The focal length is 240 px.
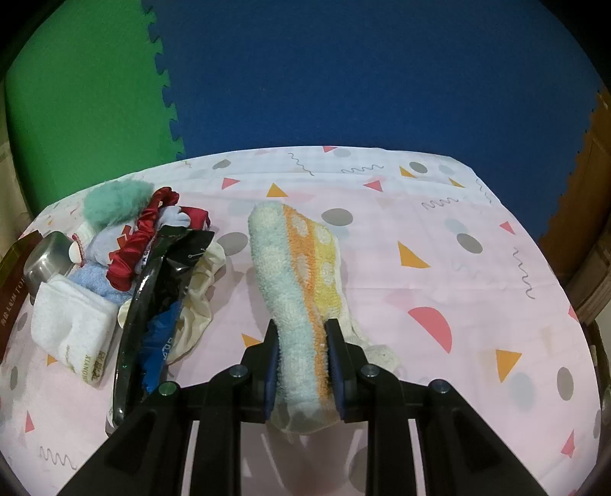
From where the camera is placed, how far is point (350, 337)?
12.1 cm

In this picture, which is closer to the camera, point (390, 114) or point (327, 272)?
point (327, 272)

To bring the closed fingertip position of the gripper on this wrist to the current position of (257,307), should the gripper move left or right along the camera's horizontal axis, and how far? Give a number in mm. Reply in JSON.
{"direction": "left", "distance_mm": 32}

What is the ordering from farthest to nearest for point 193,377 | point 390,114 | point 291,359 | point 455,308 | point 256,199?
point 390,114
point 256,199
point 455,308
point 193,377
point 291,359

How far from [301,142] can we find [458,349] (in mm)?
384

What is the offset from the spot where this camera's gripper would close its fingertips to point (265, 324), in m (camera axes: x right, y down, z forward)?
(-0.024, 0.004, 0.019)

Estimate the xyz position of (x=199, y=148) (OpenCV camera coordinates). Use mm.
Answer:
(-198, -225, 387)

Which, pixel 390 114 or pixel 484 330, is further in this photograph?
pixel 390 114

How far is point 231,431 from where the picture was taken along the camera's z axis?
0.049 m

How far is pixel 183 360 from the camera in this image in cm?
13.0

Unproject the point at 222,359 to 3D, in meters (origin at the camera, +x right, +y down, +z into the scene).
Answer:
(-0.049, 0.060, 0.131)

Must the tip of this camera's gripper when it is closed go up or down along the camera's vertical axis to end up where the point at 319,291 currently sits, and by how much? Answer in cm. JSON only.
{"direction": "up", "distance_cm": 2.2}

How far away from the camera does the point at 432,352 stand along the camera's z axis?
12.5 cm

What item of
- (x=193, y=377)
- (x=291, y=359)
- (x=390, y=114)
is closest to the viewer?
(x=291, y=359)

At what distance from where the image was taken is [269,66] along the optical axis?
279mm

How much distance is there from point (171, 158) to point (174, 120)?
84 mm

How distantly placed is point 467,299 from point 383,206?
0.442 feet

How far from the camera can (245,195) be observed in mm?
267

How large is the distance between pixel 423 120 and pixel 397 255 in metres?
0.314

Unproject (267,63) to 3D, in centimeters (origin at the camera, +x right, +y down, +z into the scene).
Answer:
(-5.5, -32.4, 27.5)

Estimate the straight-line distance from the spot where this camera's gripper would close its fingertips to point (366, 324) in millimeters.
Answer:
45

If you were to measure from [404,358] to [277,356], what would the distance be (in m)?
0.083

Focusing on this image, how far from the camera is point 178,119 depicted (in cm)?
34.4

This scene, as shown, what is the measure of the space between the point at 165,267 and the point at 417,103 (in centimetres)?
43.6

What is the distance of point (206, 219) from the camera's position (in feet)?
0.710

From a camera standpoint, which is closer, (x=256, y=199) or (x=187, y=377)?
(x=187, y=377)

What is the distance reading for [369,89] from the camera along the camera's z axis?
29.8 cm
